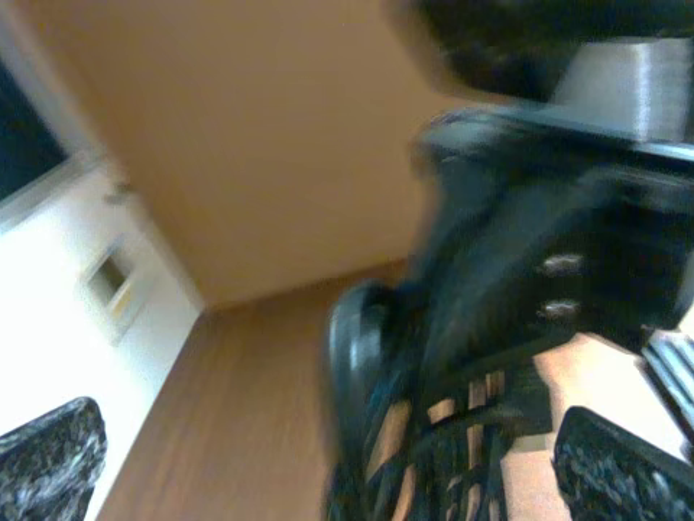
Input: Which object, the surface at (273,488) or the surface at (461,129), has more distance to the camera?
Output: The surface at (273,488)
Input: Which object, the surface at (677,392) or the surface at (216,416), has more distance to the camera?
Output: The surface at (216,416)
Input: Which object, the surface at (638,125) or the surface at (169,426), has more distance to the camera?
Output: The surface at (169,426)
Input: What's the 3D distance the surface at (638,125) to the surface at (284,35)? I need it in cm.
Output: 70.2 cm
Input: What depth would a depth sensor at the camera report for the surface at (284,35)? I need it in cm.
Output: 73.2 cm
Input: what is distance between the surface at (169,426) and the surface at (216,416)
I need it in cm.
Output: 8.8 cm
